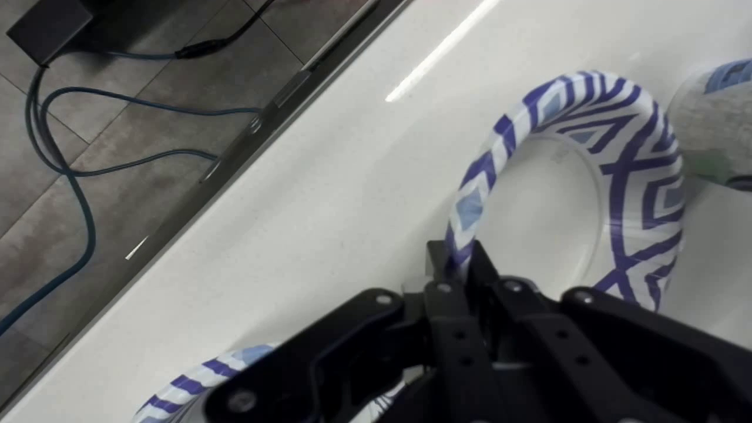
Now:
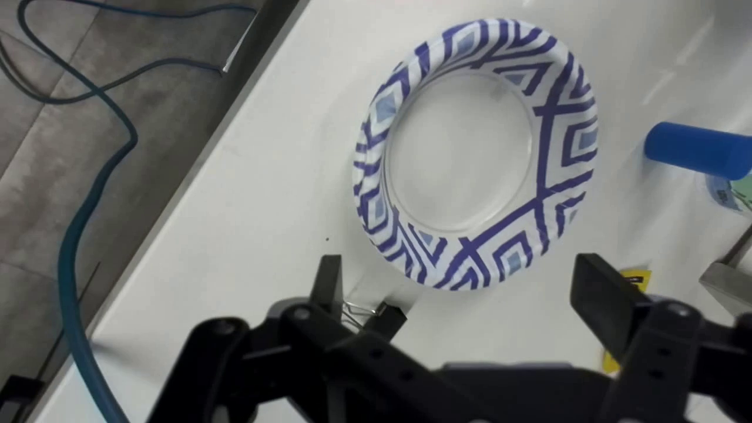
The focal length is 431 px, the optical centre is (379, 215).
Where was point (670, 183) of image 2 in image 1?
out of view
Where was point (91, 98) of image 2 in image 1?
[105, 175]
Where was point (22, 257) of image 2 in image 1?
[3, 310]
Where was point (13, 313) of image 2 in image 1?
out of view
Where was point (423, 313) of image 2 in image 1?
out of view
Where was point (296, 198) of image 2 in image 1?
out of view
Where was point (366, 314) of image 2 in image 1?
out of view
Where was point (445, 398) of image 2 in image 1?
on the gripper
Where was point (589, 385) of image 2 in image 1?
on the gripper
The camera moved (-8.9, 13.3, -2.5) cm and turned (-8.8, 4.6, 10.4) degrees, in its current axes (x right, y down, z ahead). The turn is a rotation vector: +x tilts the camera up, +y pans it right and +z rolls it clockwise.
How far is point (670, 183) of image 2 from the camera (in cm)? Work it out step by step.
In image 1: out of view, so can't triangulate
Estimated depth ~ 36.7 cm
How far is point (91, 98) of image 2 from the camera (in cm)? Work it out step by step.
In image 1: (105, 175)
Lens distortion: small
With the camera's turn undone = (105, 175) rotated by (8.8, -4.6, -10.4) degrees = (39, 161)
Disparity in y = 161 - 98 = 63 px
Pixels from centre = 161 - 215 = -54 px
Depth = (focal length * move down - pixels from centre * move ahead) / disparity = (431 * 13.3 - (-54) * (-2.5)) / 63 = (5732.3 - 135) / 63 = 5597.3 / 63 = 88.8 cm
